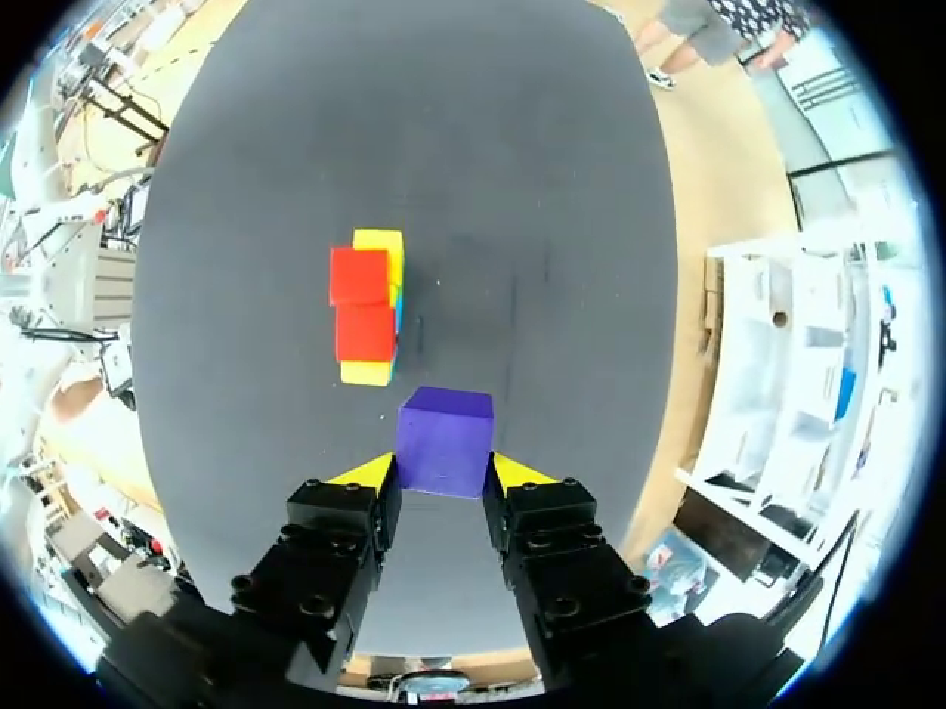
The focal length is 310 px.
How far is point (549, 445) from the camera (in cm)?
30.5
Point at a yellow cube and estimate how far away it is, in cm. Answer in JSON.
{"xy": [356, 372], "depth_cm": 18.7}
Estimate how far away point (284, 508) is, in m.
0.28
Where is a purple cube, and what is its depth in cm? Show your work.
Pixel: (445, 424)
Edge pixels: (396, 436), (491, 448)
Apparent size = √((491 - 396)² + (448 - 436)²) = 96 px
True size ≈ 3.0 cm
Depth = focal length × true size / apparent size = 310 × 3.0 / 96 = 9.7 cm
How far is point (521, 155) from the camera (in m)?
0.27
